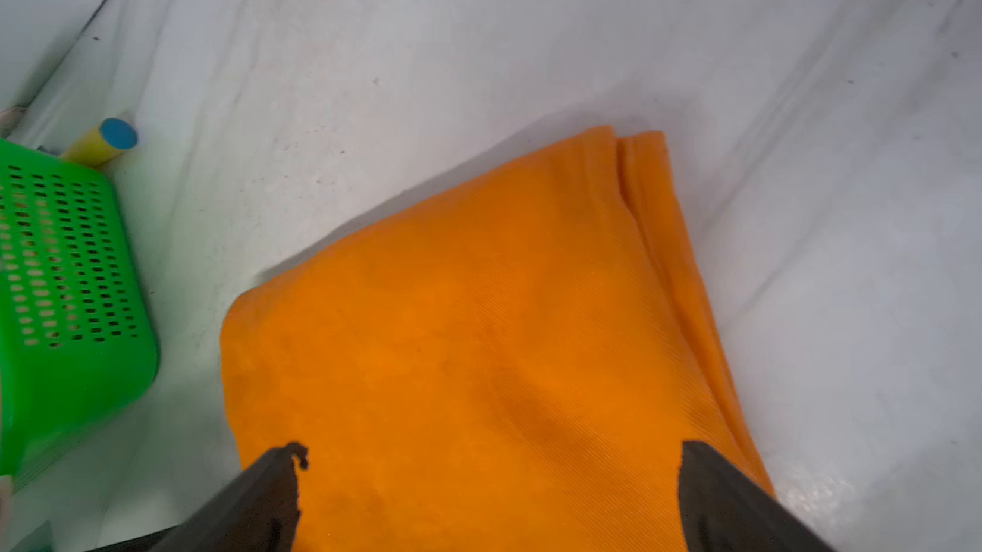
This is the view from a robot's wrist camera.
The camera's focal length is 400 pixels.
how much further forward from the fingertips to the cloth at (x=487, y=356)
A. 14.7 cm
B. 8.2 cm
B
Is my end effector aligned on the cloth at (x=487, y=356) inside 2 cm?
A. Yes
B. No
B
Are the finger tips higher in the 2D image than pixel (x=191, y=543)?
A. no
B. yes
B
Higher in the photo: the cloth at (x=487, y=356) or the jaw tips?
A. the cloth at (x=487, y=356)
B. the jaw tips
A
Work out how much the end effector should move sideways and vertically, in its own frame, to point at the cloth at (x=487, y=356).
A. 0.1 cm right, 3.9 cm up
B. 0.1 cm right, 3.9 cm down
B
